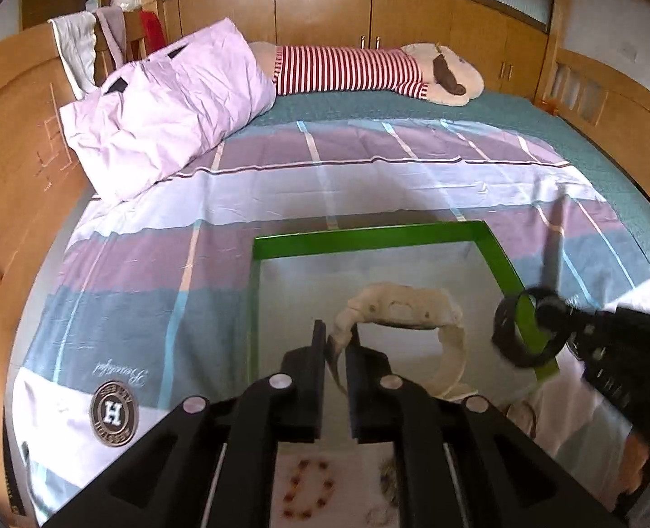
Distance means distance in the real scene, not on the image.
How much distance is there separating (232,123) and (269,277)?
17.47 inches

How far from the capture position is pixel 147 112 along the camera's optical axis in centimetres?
41.9

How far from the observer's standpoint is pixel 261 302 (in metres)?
0.313

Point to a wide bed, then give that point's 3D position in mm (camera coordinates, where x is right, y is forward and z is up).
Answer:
(423, 105), at (315, 758, 511)

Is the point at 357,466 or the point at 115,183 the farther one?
the point at 115,183

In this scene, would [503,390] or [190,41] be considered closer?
[503,390]

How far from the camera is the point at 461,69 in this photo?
754 mm

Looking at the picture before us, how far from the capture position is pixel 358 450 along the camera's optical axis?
0.216 metres

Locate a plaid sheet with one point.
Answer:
(287, 196)

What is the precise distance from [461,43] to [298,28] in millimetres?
752

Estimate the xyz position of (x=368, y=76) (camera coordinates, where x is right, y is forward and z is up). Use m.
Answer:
(0.145, 0.789, 0.640)

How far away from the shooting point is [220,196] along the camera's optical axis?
0.448 metres

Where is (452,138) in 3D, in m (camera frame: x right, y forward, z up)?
(0.320, 0.598, 0.315)

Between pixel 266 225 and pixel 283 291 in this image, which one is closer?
pixel 283 291

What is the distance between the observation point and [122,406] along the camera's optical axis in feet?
0.737

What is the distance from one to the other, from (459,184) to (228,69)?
0.601 metres

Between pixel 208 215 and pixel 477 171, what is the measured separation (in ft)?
1.749

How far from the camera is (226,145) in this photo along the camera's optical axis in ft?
1.877

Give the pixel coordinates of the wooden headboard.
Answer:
[11, 149]

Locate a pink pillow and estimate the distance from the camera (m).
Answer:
(170, 105), 0.432 m

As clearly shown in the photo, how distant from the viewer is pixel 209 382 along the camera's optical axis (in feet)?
0.839
